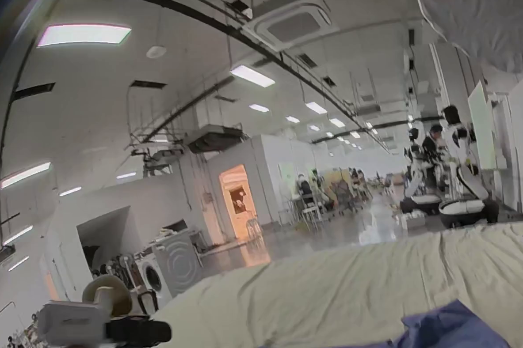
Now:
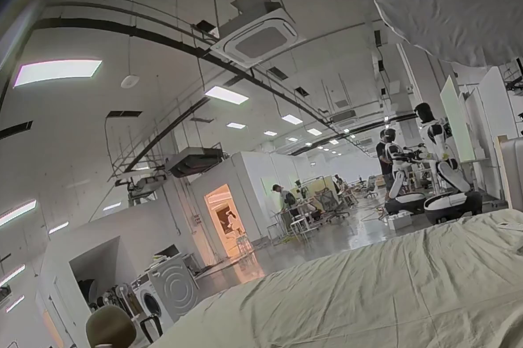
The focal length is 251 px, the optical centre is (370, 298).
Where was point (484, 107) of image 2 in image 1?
[512, 117]
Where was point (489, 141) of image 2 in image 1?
[512, 152]
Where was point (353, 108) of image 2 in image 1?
[378, 103]
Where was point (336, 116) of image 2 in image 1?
[361, 109]
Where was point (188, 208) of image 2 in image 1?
[201, 185]
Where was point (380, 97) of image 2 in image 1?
[407, 96]
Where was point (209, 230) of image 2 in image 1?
[220, 209]
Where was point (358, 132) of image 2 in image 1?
[381, 128]
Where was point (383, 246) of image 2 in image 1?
[395, 246]
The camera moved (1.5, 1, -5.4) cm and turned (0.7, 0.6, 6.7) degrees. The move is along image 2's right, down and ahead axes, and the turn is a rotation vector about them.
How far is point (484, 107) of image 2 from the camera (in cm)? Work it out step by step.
Same point in image 1: (512, 117)
Lens distortion: too large to triangulate
Estimated depth ≈ 250.4 cm
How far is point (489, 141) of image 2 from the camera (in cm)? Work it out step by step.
Same point in image 1: (512, 152)
Lens distortion: too large to triangulate
Estimated depth ≈ 287.6 cm
